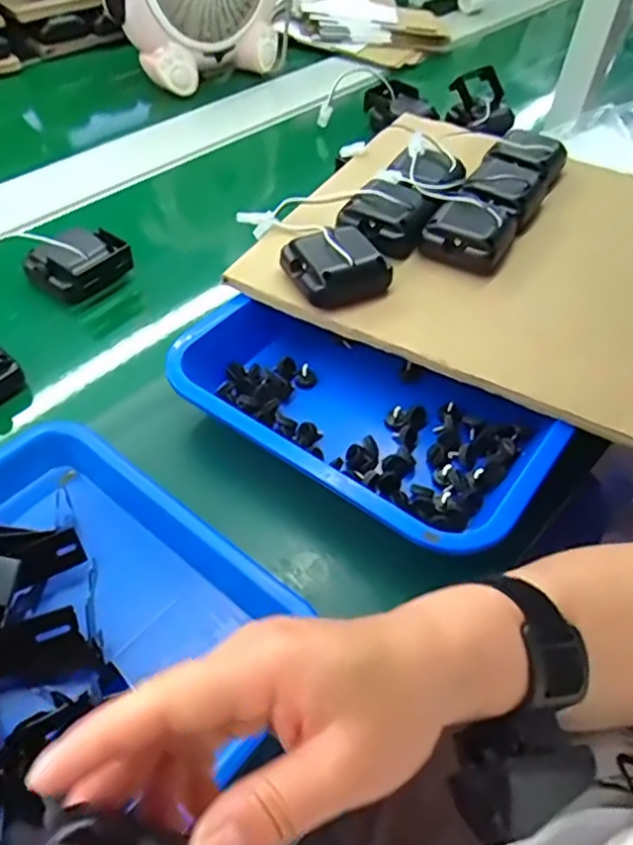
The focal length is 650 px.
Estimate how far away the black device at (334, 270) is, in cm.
49.3
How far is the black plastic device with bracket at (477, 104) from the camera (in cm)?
81.1
